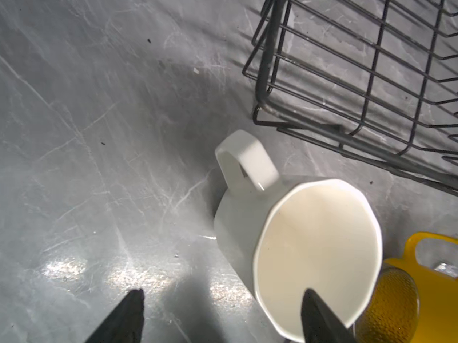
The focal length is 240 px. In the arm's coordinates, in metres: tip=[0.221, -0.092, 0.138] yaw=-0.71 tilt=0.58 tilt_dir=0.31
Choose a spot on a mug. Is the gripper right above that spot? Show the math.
Mug: at (447, 329)
Where the gripper would land: (173, 229)
Gap right in the picture ≈ 0.212 m
Gap up in the picture ≈ -0.075 m
Picture right, in the arm's axes = (cos(yaw), sin(yaw)) = (cos(-0.71), sin(-0.71)) = (0.758, -0.652)
Picture up, in the arm's axes = (-sin(yaw), cos(yaw)) = (0.652, 0.758)
Move = gap right × picture right + gap up × picture up = 0.212 × (0.758, -0.652) + (-0.075) × (0.652, 0.758) = (0.112, -0.195) m
Goal = tip + move = (0.221, -0.092) + (0.112, -0.195) = (0.333, -0.287) m
Length of the move = √(0.112² + (-0.195)²) = 0.225 m
Lined up (within 0.02 m)? 0.225 ≥ 0.02, so no
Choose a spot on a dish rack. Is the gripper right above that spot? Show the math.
Dish rack: at (413, 63)
Where the gripper would land: (173, 229)
Gap right in the picture ≈ 0.290 m
Gap up in the picture ≈ 0.172 m
Picture right, in the arm's axes = (cos(yaw), sin(yaw)) = (cos(-0.71), sin(-0.71)) = (0.758, -0.652)
Picture up, in the arm's axes = (-sin(yaw), cos(yaw)) = (0.652, 0.758)
Move = gap right × picture right + gap up × picture up = 0.290 × (0.758, -0.652) + 0.172 × (0.652, 0.758) = (0.332, -0.059) m
Goal = tip + move = (0.221, -0.092) + (0.332, -0.059) = (0.553, -0.151) m
Length of the move = √(0.332² + (-0.059)²) = 0.337 m
Lined up (within 0.02 m)? 0.337 ≥ 0.02, so no
